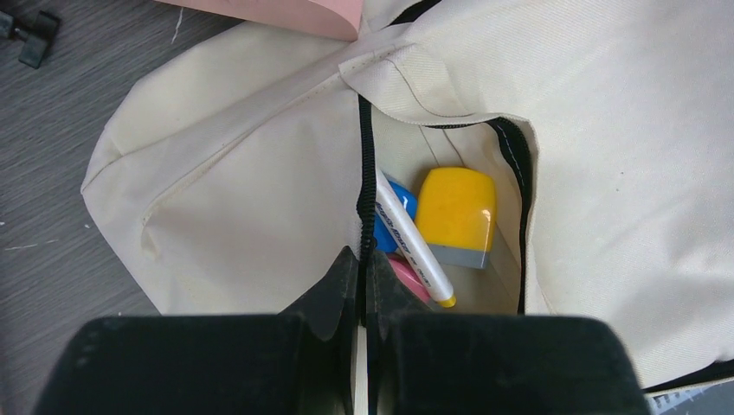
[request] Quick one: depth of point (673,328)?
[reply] Approximately 20.9 centimetres.
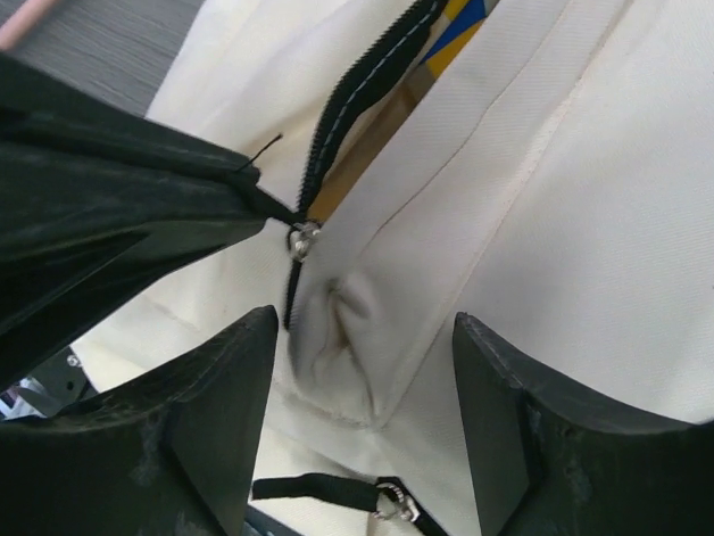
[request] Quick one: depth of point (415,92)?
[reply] Approximately 16.4 centimetres.
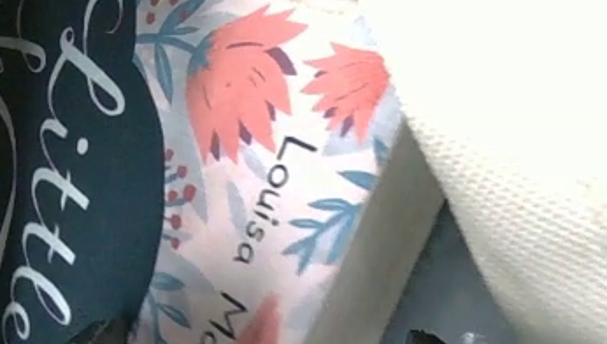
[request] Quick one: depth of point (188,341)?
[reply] Approximately 14.7 centimetres.
